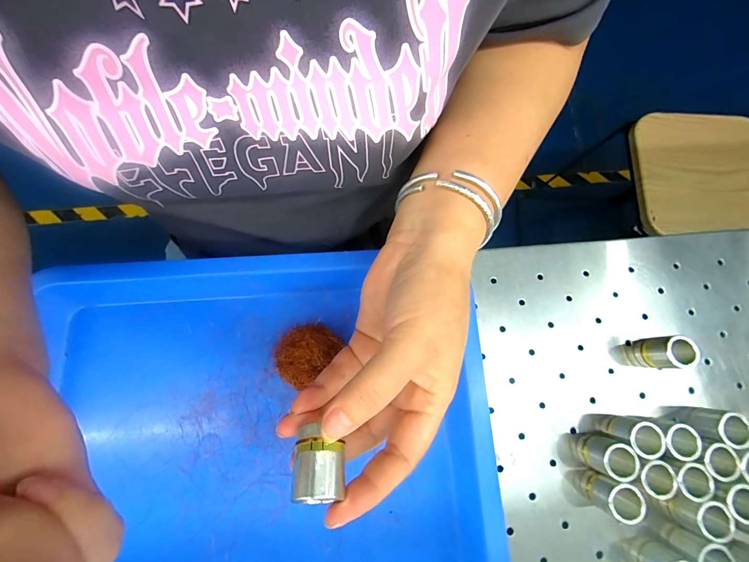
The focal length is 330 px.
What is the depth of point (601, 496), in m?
0.210
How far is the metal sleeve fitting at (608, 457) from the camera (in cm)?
22.7
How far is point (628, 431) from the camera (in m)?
0.220
